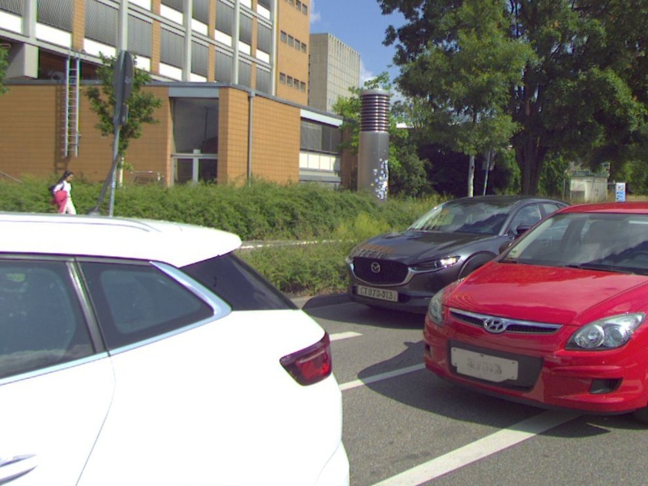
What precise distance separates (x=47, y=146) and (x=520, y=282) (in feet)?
83.2

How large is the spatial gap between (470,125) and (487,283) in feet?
29.2

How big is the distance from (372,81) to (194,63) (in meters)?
23.8

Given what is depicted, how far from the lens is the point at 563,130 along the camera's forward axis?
3066 centimetres

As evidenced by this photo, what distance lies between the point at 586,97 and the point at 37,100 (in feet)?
77.1

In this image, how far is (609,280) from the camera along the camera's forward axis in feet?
14.8

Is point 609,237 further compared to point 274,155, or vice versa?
point 274,155

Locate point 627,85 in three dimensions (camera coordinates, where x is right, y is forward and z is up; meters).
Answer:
(13.50, 28.22, 6.73)

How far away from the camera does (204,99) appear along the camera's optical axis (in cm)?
2552

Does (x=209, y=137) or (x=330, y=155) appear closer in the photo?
(x=209, y=137)

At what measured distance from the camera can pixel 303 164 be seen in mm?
31344

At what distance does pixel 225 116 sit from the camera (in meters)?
24.4

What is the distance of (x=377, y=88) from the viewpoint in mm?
24024

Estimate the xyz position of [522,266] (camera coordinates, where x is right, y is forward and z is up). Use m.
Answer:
(1.56, 5.08, -0.18)

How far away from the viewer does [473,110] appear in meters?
12.4

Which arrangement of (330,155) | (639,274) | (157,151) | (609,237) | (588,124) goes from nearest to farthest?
(639,274), (609,237), (157,151), (588,124), (330,155)

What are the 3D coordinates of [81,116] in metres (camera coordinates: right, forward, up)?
(-9.62, 25.80, 4.84)

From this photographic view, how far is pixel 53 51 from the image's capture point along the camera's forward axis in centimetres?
3193

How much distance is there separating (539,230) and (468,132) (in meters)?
6.83

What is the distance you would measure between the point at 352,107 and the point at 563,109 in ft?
42.5

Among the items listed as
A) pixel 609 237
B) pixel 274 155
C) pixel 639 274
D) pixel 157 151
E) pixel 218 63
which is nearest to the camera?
pixel 639 274

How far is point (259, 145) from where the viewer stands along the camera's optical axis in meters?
26.7

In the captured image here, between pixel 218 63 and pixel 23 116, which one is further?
pixel 218 63
